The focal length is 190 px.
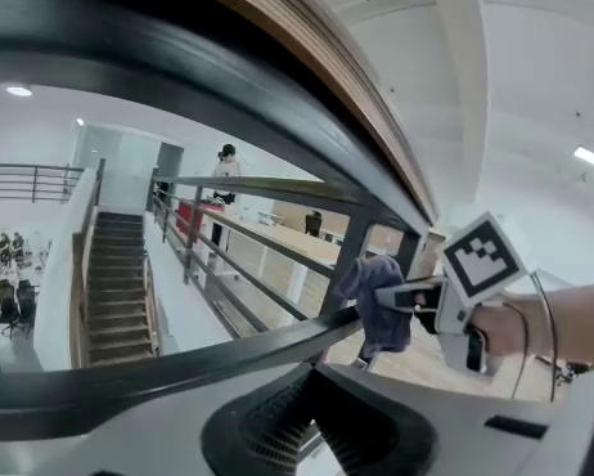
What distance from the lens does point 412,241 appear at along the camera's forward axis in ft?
1.237

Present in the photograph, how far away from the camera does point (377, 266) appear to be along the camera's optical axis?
0.287 m

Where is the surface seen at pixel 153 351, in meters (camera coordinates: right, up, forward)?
(-2.685, -1.976, 2.762)

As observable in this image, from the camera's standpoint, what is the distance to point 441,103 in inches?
93.40

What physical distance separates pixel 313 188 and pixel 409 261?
35.6 cm

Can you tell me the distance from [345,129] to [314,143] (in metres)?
0.033

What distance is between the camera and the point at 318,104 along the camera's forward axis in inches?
6.14

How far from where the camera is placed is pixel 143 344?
2.758 m

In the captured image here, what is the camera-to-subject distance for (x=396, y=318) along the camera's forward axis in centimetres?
26.3

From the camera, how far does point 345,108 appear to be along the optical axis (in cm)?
16.0

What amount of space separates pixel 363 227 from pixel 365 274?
0.723 feet

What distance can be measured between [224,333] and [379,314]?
113.9 centimetres

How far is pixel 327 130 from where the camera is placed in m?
0.158

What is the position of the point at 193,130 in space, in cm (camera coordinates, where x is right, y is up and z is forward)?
(-291.3, 308.6, 496.6)

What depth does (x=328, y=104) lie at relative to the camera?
0.157 meters

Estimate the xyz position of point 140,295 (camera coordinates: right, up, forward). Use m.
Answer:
(-3.263, -1.073, 3.348)
